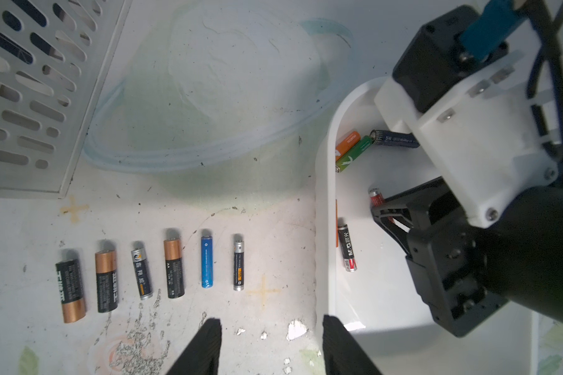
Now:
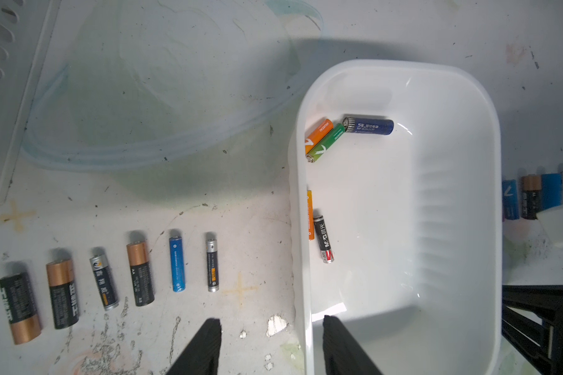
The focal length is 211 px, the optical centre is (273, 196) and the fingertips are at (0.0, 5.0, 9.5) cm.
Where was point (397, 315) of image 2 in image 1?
[420, 332]
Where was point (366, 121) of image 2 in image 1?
[394, 134]
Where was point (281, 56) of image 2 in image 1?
[312, 72]
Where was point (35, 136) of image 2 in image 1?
[94, 140]
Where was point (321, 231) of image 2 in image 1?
[345, 240]
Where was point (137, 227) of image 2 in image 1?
[173, 225]
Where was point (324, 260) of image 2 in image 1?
[347, 268]
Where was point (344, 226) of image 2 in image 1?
[367, 236]
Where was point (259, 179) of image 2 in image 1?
[286, 186]
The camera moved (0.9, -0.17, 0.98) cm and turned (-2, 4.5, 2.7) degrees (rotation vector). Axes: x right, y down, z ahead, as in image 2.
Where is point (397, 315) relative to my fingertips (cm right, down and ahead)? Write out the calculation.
In image 1: (420, 332)
Lens distortion: small
Without the rotation = (420, 332) rotated by (2, -4.5, -2.7) degrees = (400, 309)
Parallax in y = 309 − 315 = -6 px, too small to triangulate
Depth ≈ 21.9 cm
Right of the camera ≈ 13.0 cm
Down from the camera ≈ 11.7 cm
From the fingertips = (right, down, depth) − fingertips = (13.0, 11.7, 21.9) − (0.0, 5.0, 9.5) = (13.0, 6.7, 12.4) cm
Between the fingers? no
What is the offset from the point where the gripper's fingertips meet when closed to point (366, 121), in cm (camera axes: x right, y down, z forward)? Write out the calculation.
In image 1: (394, 134)
Lens distortion: small
Without the rotation = (394, 134) rotated by (2, -4.5, -2.7) degrees = (371, 123)
Parallax in x = 371 − 366 = 5 px, too small to triangulate
Depth ≈ 19.8 cm
Right of the camera ≈ 8.8 cm
Down from the camera ≈ -6.6 cm
From the fingertips = (right, down, depth) − fingertips = (8.8, -6.6, 19.8) − (0.0, 5.0, 9.5) = (8.8, -11.6, 10.3) cm
Between the fingers? no
